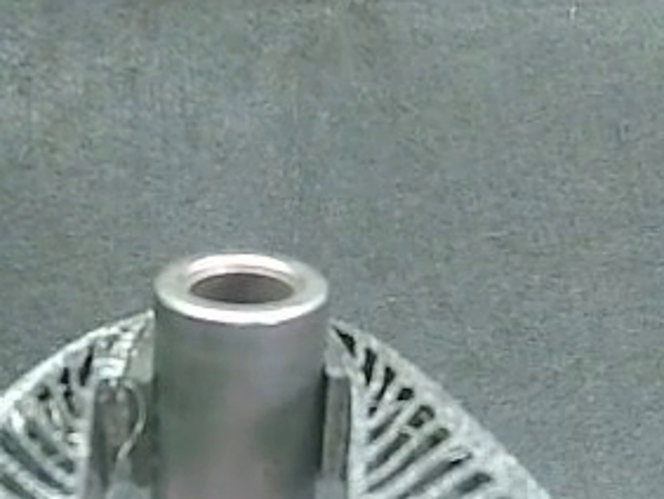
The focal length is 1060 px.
closer to camera: the point at (10, 490) or the point at (158, 471)? -> the point at (10, 490)
From where this photo was taken, how far away is the point at (540, 50), in m? Roughly is fine. -> 0.31 meters
camera to the point at (373, 321) distance pls
[m] Roughly is fine. -> 0.28 meters
From where the camera stands, is the point at (267, 74) or the point at (290, 467) closer? -> the point at (290, 467)
Depth estimate for the point at (439, 431), please. [m] Roughly is fine. -> 0.11 meters
For the log: distance between the point at (439, 431) and the point at (540, 50), in m? Roughly is fine. -> 0.22 meters
Determine the distance from the point at (10, 490) to the point at (290, 467). [m] Roughly is fine. -> 0.03 meters
